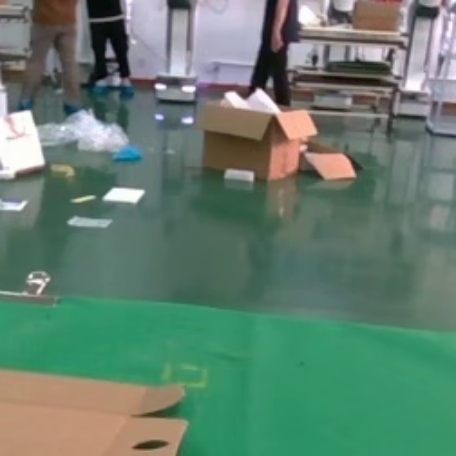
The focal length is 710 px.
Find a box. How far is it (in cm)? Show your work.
Position in the image: (252, 140)
Opposite edges: (205, 140), (299, 146)
Size in pixels = √((299 - 205)² + (146 - 140)²) = 94 px
True size ≈ 55.8 cm
Depth = focal length · true size / size in pixels = 710 · 55.8 / 94 = 421.5 cm
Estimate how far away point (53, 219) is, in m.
3.327
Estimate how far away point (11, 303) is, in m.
0.751
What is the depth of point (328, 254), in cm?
314.8
